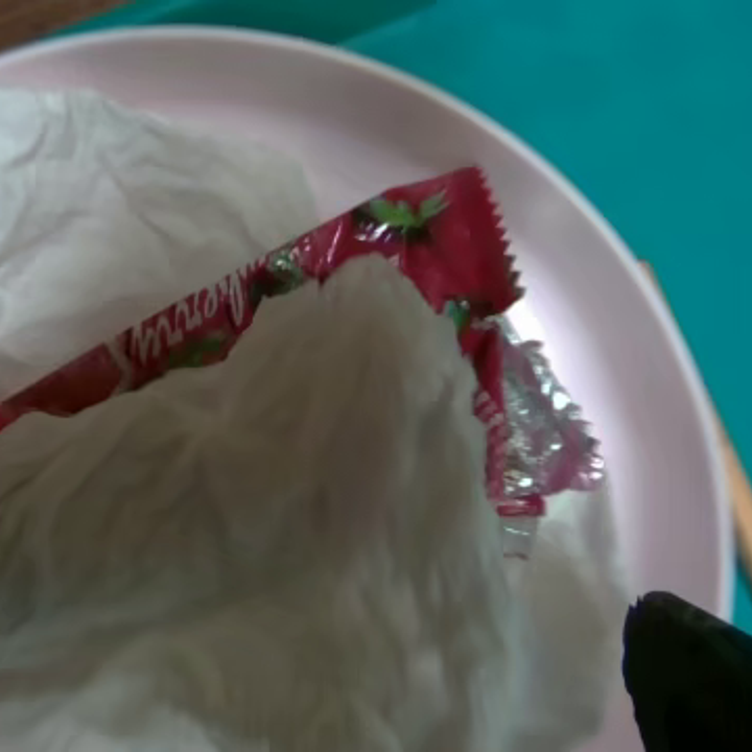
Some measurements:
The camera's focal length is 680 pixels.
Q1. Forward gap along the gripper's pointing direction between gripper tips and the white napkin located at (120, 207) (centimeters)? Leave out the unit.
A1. 4.9

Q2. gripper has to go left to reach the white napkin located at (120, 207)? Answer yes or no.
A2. yes

